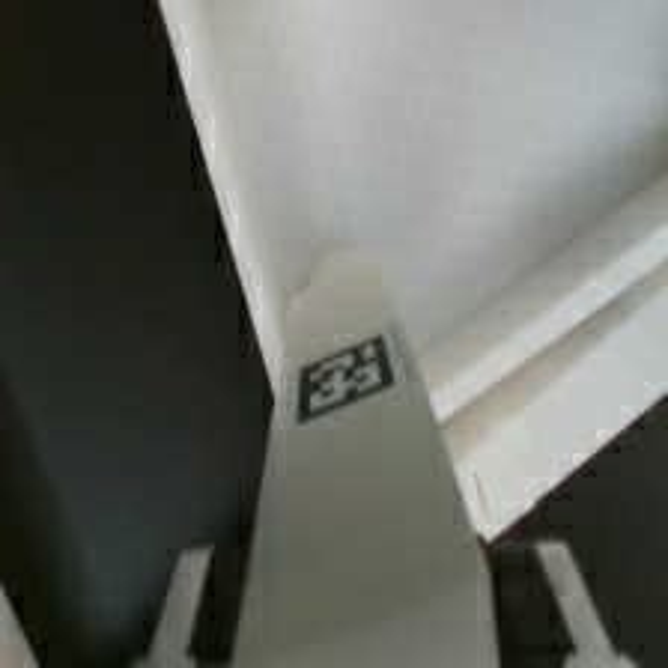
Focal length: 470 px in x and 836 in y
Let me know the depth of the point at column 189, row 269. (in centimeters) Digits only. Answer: 18
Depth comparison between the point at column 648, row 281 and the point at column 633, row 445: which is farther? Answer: point at column 633, row 445
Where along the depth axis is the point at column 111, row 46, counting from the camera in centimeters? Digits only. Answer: 17
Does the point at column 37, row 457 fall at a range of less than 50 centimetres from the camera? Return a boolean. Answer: True
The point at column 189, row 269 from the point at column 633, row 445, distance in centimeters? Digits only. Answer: 18
